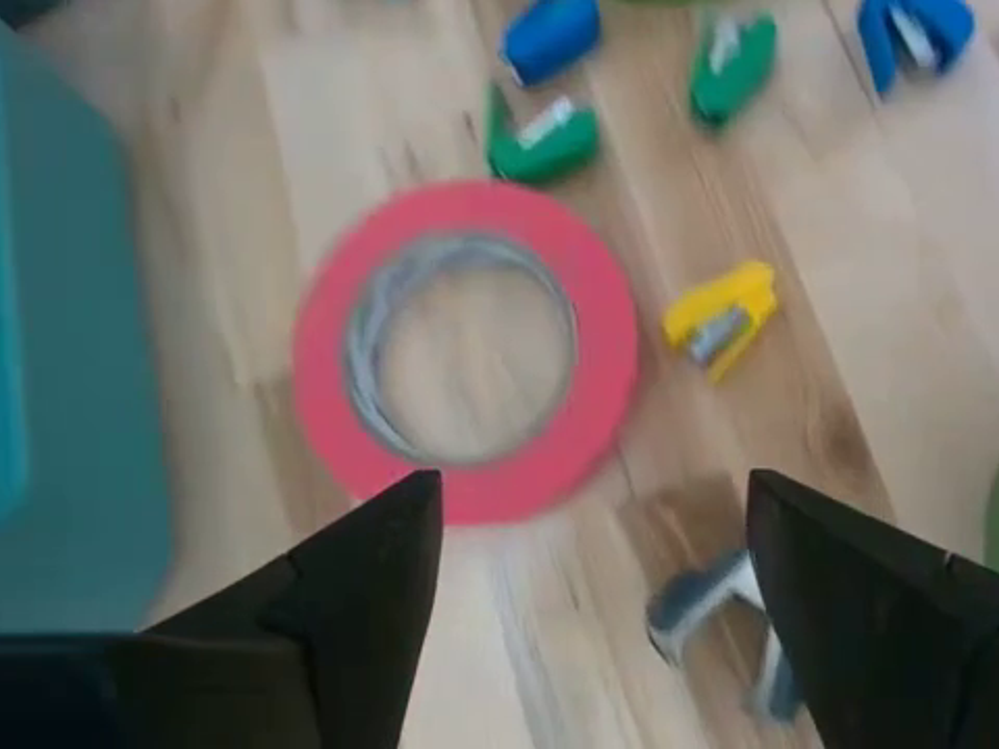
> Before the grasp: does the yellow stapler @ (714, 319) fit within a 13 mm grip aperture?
no
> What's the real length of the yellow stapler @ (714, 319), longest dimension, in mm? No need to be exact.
~37 mm
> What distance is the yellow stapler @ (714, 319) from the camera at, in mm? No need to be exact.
~214 mm
